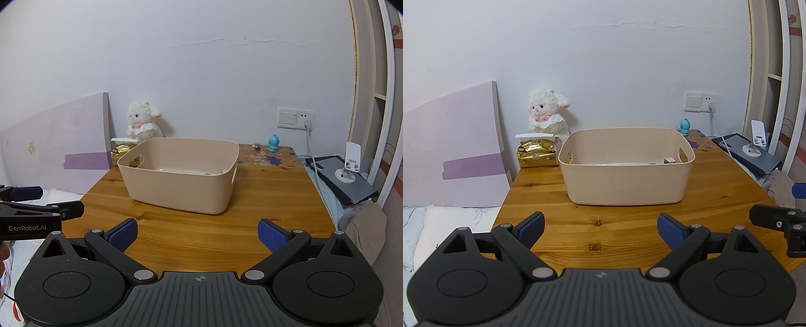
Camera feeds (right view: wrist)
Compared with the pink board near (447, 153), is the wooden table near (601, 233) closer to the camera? Yes
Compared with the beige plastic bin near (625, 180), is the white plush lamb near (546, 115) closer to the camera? No
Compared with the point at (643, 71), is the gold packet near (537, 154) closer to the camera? Yes
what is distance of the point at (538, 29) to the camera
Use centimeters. 59.0 centimeters
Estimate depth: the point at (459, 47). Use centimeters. 55.8 centimeters
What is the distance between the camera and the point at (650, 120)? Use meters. 0.816 meters
